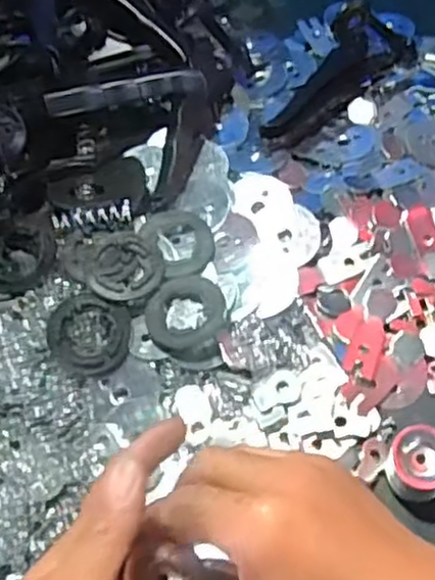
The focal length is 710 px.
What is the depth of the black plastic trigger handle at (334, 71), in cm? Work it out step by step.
Endpoints: (260, 136), (398, 32)
True size ~ 13.7 cm
Apparent size = sqrt((398 - 260)**2 + (136 - 32)**2) = 173 px
Depth = focal length * true size / apparent size = 710 * 13.7 / 173 = 56.2 cm
